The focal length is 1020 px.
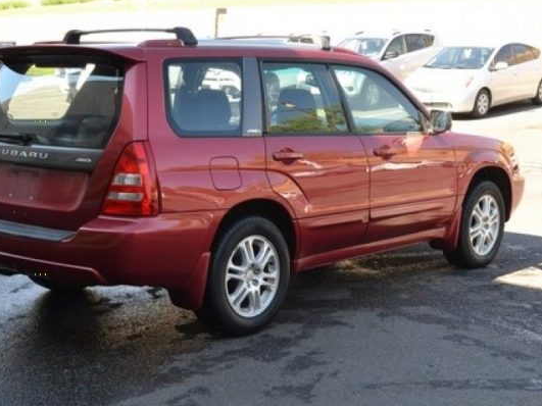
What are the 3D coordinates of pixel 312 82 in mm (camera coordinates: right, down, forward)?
(281, -813, 6869)

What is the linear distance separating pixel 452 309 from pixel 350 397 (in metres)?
1.90

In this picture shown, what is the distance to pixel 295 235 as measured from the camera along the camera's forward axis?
6.57 metres

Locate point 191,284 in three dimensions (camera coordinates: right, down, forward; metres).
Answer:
(-0.47, 0.47, 5.93)

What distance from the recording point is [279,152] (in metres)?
6.38

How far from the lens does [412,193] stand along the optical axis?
24.3 ft

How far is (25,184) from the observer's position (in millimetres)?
5976

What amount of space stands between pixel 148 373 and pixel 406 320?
1908 millimetres

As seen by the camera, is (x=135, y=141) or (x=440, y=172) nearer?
(x=135, y=141)

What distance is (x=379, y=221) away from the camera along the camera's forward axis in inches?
282

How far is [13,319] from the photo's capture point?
664 centimetres

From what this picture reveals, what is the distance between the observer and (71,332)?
637 cm

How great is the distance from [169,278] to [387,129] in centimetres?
225

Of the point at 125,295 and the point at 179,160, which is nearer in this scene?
the point at 179,160

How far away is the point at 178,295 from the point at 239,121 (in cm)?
113

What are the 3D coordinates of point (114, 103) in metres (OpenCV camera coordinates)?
(-0.89, -0.57, 5.77)

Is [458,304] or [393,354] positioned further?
[458,304]

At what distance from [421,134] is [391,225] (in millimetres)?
762

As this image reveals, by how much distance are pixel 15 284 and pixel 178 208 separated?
7.83ft

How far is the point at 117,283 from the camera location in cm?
568

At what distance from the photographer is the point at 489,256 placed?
829cm
